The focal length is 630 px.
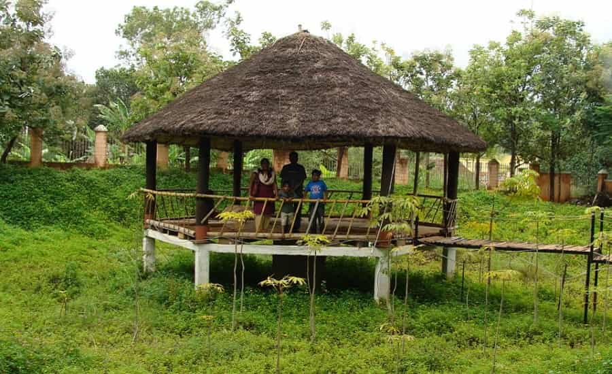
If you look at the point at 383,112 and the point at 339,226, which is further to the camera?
the point at 339,226

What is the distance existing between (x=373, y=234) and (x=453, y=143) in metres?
2.34

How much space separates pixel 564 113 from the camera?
23.4m

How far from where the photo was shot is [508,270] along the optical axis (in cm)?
868

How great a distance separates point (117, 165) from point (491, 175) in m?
14.8

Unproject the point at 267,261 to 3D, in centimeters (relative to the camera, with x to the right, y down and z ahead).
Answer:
(-90, 175, 1490)

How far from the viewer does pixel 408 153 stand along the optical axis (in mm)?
27859

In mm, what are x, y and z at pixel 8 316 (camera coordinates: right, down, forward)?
(-4736, 2062, 10102)

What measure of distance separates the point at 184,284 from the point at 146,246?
199 centimetres

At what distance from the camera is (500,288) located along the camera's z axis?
1321 cm

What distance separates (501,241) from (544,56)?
13979mm

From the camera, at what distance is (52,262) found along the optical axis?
1412 centimetres

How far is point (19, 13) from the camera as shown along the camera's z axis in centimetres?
1842

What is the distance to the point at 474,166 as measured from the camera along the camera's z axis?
30062 millimetres

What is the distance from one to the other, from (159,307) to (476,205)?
15.0m

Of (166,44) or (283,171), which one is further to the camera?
(166,44)

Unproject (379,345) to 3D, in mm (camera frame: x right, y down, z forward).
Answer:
(1076, 2338, 9344)

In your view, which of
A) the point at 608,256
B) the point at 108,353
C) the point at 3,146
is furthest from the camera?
the point at 3,146

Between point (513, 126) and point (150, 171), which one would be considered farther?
point (513, 126)

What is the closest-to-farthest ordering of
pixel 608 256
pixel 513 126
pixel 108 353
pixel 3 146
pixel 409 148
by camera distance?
pixel 108 353
pixel 608 256
pixel 409 148
pixel 3 146
pixel 513 126

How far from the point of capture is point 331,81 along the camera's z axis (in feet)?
39.1

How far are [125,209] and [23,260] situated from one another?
528 centimetres

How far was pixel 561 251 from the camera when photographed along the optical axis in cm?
1055
